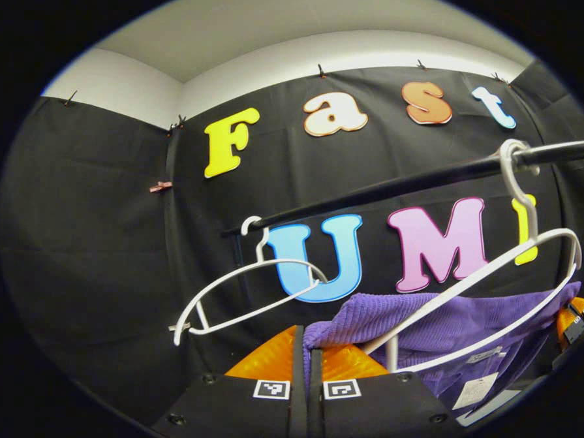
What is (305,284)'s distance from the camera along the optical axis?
0.673 meters

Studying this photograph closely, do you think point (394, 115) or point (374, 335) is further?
point (394, 115)

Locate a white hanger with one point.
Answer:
(515, 263)

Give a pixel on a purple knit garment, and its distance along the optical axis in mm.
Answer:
(449,324), 119 mm

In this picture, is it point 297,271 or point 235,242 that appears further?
point 297,271

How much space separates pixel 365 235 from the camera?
628 millimetres

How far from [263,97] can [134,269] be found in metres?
1.020

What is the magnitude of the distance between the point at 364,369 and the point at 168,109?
1.758 m

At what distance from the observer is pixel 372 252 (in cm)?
61.6

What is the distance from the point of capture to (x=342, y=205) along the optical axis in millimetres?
215

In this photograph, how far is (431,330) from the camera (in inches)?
4.76

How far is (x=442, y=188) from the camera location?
20.89 inches

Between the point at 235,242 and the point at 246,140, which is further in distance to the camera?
the point at 246,140

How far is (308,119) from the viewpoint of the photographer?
0.720 m

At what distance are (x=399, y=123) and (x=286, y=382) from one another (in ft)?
2.709

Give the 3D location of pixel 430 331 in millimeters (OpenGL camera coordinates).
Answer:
(114, -106, -121)

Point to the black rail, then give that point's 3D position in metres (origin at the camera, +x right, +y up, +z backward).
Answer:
(410, 181), at (0.102, 0.038, -0.157)

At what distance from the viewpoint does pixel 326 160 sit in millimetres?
688

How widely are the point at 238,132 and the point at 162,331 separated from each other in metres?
1.052

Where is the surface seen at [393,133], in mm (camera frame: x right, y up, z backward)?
(352, 349, -617)
